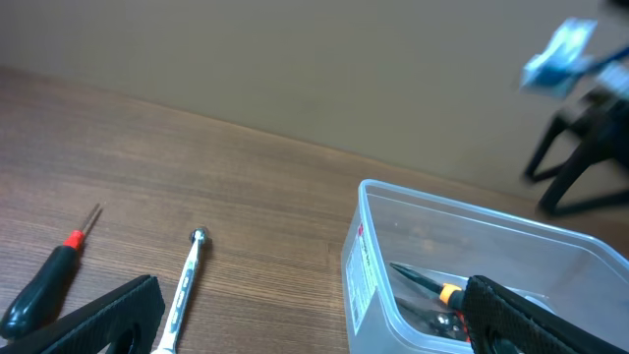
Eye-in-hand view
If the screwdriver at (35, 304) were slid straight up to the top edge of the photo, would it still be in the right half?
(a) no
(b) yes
a
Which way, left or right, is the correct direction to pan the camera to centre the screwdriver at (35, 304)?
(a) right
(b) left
b
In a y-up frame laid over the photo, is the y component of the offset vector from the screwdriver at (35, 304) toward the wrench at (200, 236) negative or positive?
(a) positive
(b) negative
a
